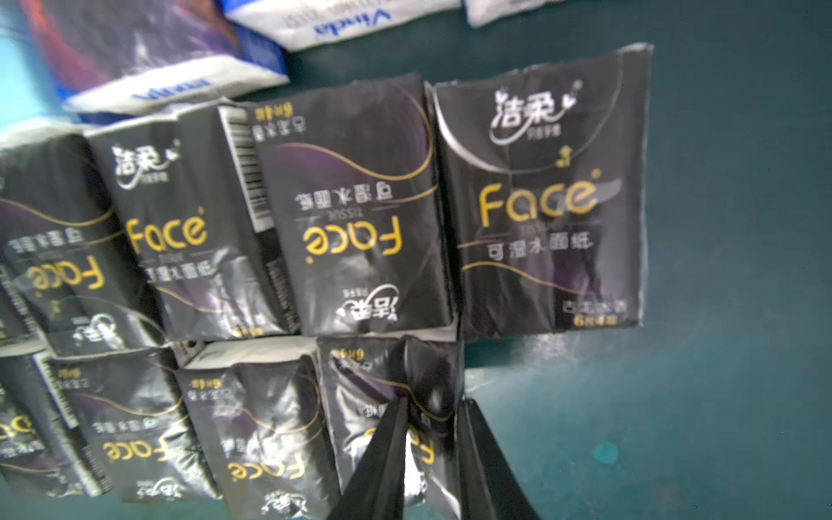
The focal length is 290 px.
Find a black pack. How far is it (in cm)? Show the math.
Location: (544, 128)
Edge pixels: (451, 201), (644, 184)
Size in pixels = √((644 - 451)² + (201 - 184)²) = 194 px
Actual size ≈ 4.4 cm
Distance from the camera = focal length × actual size / size in pixels = 290 × 4.4 / 194 = 6.6 cm
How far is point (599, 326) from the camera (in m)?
0.076
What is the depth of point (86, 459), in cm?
11.8
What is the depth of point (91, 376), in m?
0.103
